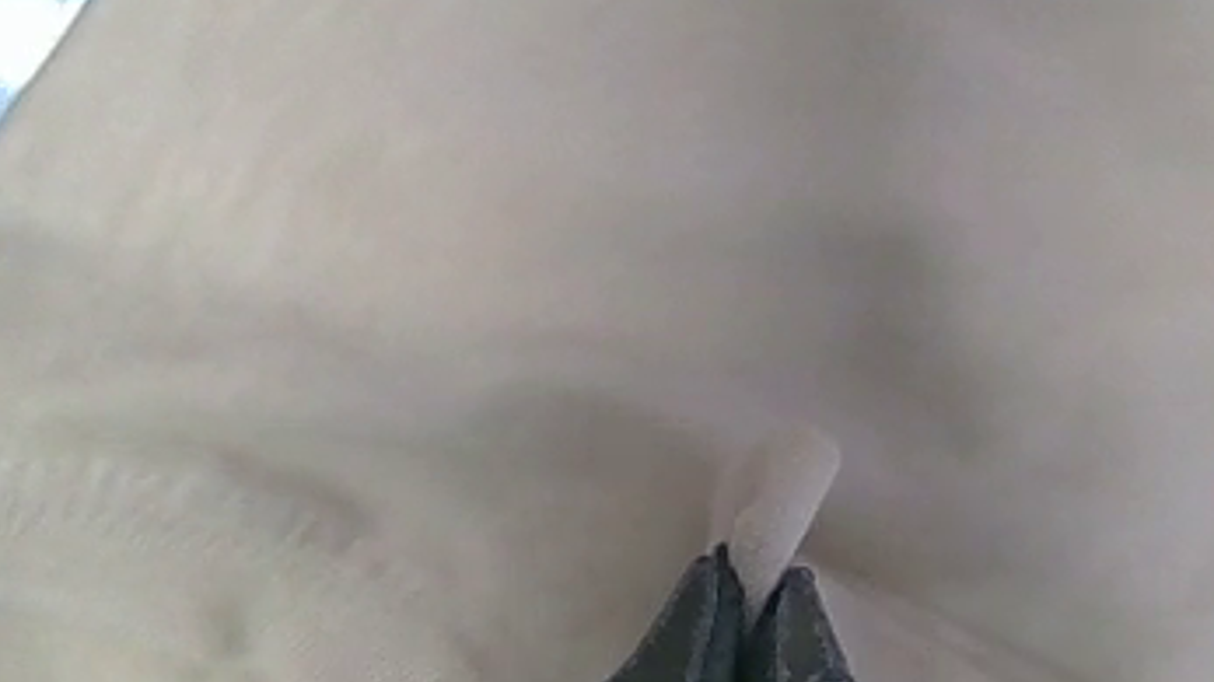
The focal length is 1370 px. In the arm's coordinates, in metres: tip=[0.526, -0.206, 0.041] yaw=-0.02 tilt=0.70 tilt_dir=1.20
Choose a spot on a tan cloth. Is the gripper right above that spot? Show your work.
Tan cloth: at (729, 12)
Spot straight below the gripper: (720, 538)
Error right in the picture ≈ 0.001 m
Error up in the picture ≈ 0.063 m
Picture right, in the arm's axes = (cos(yaw), sin(yaw)) = (cos(-0.02), sin(-0.02)) = (1.000, -0.020)
Picture up, in the arm's axes = (-sin(yaw), cos(yaw)) = (0.020, 1.000)
Move = error right · picture right + error up · picture up = 0.001 · (1.000, -0.020) + 0.063 · (0.020, 1.000) = (0.002, 0.063) m
New position = tip + move = (0.526, -0.206) + (0.002, 0.063) = (0.528, -0.143) m
Length of the move = √(0.002² + 0.063²) = 0.063 m
Lined up (within 0.02 m)? 0.063 ≥ 0.02, so no
